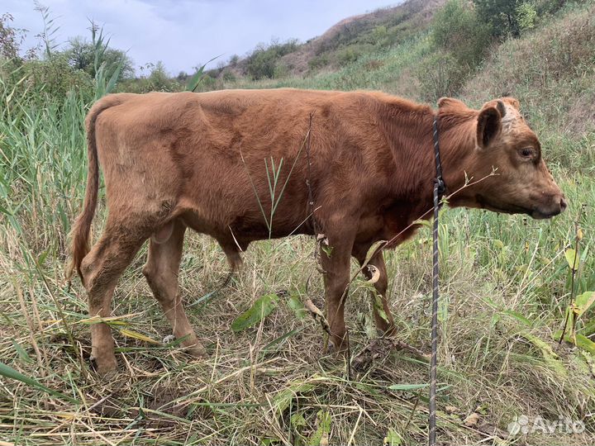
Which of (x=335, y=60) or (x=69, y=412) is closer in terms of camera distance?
(x=69, y=412)

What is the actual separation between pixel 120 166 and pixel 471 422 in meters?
2.50

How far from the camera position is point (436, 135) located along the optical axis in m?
2.82

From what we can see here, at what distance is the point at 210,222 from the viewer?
283cm

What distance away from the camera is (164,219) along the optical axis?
2.78 metres

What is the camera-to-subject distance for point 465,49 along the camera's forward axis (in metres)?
18.7

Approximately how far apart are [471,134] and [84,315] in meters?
2.74

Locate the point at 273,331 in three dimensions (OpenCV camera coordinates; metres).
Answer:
(-0.18, 0.80, 3.23)

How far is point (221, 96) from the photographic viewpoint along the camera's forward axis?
2.84 metres

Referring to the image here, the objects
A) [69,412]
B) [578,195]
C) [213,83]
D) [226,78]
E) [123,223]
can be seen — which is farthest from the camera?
[226,78]

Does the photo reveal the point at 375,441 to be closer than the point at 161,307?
Yes

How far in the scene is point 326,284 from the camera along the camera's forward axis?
2.83 m

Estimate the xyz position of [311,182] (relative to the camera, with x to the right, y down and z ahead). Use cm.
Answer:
(8, -25, 274)

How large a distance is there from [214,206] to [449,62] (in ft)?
60.3

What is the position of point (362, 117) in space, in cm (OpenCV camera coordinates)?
(42, -67, 282)

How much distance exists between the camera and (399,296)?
3625 mm

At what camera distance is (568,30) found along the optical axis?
1273 centimetres

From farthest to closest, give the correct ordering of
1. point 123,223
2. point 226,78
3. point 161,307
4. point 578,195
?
1. point 226,78
2. point 578,195
3. point 161,307
4. point 123,223

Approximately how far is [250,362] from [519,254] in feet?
9.71

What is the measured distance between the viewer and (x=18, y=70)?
16.9ft

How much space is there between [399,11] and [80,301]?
59.7m

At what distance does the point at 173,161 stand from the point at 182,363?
1.28 meters
